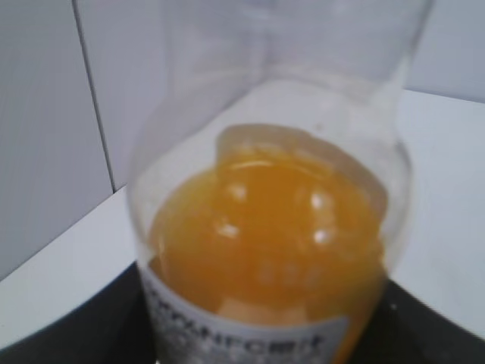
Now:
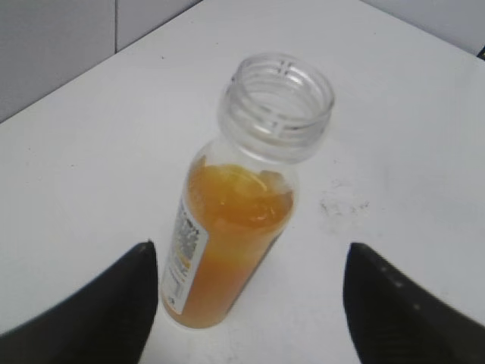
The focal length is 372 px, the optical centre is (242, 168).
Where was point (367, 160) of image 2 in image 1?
[422, 256]
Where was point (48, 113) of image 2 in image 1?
[35, 269]
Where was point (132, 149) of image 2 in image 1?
hidden
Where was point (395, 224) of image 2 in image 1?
hidden
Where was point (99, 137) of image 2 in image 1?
[87, 288]
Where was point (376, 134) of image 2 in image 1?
[425, 220]
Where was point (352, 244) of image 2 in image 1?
on the gripper
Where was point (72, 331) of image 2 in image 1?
on the gripper
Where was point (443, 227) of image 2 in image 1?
out of view
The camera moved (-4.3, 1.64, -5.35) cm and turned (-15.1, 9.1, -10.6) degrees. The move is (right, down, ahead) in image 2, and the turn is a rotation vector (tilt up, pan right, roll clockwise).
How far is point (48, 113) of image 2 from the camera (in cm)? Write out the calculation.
Same point in image 1: (35, 269)
Lens distortion: small
Without the rotation = (35, 269) rotated by (15.1, -9.1, 10.6) degrees = (-52, 126)
Disparity in x = -52 - 48 = -100 px
Pixels from centre = -52 - 242 = -294 px
Depth = (focal length × move right - pixels from centre × move ahead) / disparity = (372 × (-4.3) - (-294) × (-5.35)) / (-100) = (-1599.6 - 1572.9) / (-100) = -3172.5 / (-100) = 31.7 cm
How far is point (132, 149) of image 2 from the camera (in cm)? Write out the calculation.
Same point in image 1: hidden, so can't triangulate
Depth ≈ 31.8 cm
